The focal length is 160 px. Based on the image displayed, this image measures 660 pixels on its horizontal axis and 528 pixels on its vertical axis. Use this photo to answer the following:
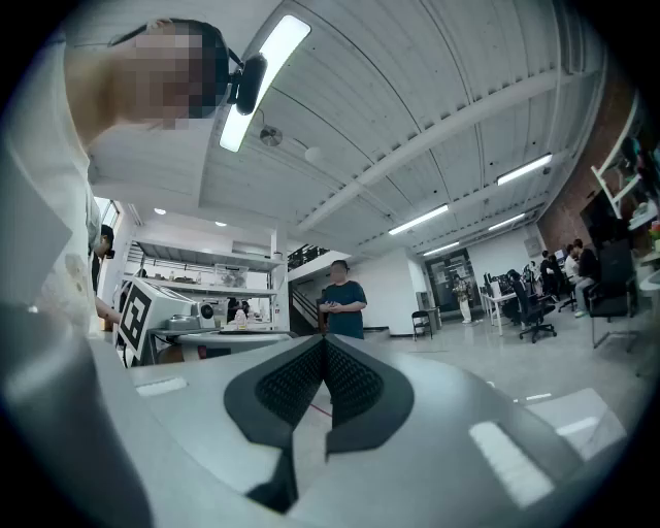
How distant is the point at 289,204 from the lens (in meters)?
2.611

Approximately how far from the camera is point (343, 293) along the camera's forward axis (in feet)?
6.245

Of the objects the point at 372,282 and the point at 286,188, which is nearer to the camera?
the point at 286,188

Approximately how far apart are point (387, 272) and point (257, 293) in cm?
421.0

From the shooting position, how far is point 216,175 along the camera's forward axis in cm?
173.8

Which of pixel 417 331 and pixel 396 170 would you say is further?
pixel 417 331

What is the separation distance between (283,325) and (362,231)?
2.809 meters

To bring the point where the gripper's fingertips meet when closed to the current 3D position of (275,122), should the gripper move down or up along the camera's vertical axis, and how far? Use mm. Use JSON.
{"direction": "up", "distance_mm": 1485}

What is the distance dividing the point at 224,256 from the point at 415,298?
477.6 cm

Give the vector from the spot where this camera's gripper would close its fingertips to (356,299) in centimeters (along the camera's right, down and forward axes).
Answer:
(36.5, 41.4, 172.3)

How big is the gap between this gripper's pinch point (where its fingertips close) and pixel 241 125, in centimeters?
159.8

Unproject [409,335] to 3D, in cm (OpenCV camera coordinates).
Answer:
(251.7, 226.3, 412.7)

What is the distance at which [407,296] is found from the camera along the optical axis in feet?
14.404

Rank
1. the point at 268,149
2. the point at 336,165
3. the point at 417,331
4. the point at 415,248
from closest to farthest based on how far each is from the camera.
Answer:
the point at 268,149
the point at 336,165
the point at 417,331
the point at 415,248

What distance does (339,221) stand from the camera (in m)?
3.304

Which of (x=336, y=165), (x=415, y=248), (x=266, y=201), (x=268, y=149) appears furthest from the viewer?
(x=415, y=248)

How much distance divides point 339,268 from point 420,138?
1.919 meters

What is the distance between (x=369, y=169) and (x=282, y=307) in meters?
2.471

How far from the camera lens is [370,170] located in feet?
6.329

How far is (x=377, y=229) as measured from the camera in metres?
3.777

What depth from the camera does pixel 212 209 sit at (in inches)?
87.33

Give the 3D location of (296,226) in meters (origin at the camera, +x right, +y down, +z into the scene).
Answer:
(-0.637, -0.732, 3.239)

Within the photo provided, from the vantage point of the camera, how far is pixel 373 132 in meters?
1.456

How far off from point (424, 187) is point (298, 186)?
216.7cm

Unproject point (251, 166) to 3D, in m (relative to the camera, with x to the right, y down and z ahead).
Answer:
(-0.983, -1.232, 1.744)

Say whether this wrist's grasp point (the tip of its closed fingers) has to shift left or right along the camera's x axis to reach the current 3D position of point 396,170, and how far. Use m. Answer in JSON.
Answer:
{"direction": "right", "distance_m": 1.046}
